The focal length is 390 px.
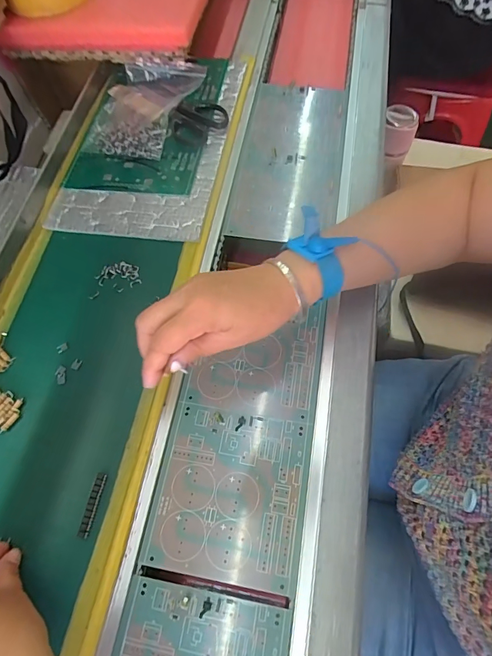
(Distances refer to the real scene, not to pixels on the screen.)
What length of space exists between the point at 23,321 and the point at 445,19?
1027 mm

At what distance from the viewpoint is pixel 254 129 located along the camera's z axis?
511 mm

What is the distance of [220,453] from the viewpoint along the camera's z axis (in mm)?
336

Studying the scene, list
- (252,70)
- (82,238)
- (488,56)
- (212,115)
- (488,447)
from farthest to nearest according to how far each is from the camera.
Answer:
(488,56)
(252,70)
(212,115)
(82,238)
(488,447)

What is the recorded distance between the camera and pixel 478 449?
294mm

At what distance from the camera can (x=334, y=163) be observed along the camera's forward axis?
47.1 centimetres

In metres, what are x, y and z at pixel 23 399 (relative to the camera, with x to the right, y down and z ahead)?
(-0.202, 0.065, 0.354)

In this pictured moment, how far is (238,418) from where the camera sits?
0.348 m

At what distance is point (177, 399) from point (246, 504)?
4.23 inches

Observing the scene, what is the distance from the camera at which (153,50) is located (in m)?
0.491

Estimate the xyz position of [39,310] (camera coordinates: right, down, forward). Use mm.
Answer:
(-212, -18, 401)

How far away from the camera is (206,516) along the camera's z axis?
0.317 metres

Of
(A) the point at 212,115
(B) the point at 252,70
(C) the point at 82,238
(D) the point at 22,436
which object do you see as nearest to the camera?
(D) the point at 22,436

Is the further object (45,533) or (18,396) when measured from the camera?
(18,396)

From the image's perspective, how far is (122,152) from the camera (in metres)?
0.466

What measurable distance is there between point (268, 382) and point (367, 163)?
287mm

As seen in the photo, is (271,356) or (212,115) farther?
(212,115)

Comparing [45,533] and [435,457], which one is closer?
[45,533]

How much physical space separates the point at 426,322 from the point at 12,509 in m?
0.587

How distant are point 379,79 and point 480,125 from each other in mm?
746

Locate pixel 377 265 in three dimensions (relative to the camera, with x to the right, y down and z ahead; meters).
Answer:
(0.110, -0.052, 0.326)

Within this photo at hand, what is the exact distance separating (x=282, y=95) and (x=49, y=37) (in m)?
0.308

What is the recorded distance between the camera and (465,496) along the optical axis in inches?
11.82
